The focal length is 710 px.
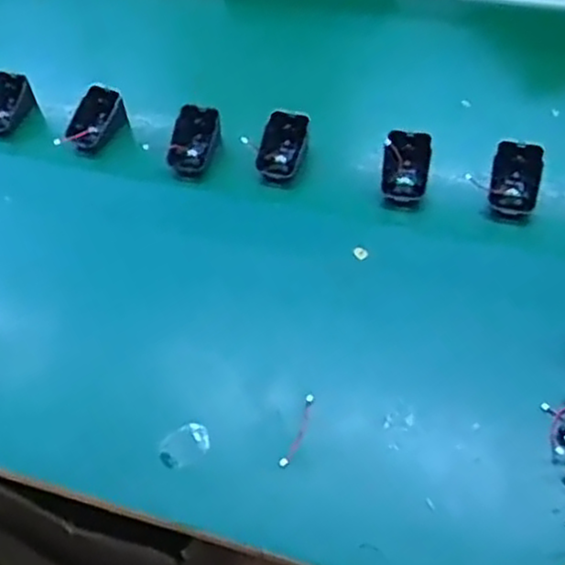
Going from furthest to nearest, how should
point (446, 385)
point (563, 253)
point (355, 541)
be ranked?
point (563, 253)
point (446, 385)
point (355, 541)

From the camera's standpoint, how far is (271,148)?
0.710 meters

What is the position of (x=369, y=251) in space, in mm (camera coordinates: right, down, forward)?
(79, -29, 642)

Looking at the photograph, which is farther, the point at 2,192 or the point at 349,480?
the point at 2,192

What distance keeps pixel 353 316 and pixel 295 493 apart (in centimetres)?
16.3

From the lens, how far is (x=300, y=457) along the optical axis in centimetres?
52.5

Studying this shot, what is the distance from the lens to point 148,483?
20.97 inches

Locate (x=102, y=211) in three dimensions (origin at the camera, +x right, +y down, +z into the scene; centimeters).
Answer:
(-18.3, -7.2, 72.1)

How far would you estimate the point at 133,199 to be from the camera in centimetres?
72.3

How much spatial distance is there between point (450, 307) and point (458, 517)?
182mm

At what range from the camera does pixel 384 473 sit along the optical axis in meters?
0.518

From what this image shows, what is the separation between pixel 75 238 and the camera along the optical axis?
71.2 cm

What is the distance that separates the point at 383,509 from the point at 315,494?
48 millimetres

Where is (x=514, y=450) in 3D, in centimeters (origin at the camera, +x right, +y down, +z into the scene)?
(16.8, 12.1, 52.2)

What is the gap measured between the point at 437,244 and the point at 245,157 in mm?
211

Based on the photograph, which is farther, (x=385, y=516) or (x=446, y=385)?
(x=446, y=385)

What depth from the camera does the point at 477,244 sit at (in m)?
0.641

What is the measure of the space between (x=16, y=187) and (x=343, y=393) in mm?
403

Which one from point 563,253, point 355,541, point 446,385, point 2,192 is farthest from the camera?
point 2,192

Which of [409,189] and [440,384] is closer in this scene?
[440,384]

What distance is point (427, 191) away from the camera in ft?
2.181

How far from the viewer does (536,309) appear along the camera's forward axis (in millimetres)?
598

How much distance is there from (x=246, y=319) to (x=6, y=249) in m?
0.250
